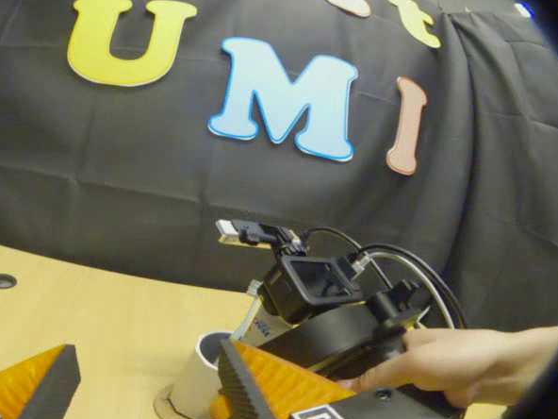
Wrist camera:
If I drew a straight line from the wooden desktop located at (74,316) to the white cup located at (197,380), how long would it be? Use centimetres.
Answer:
28.3 centimetres
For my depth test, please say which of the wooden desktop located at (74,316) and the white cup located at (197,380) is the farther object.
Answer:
the wooden desktop
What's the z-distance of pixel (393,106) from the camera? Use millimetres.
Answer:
888 millimetres
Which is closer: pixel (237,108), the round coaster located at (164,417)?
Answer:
the round coaster located at (164,417)
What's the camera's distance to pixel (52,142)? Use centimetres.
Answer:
55.4 centimetres
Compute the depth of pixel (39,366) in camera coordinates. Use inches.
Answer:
3.2 inches
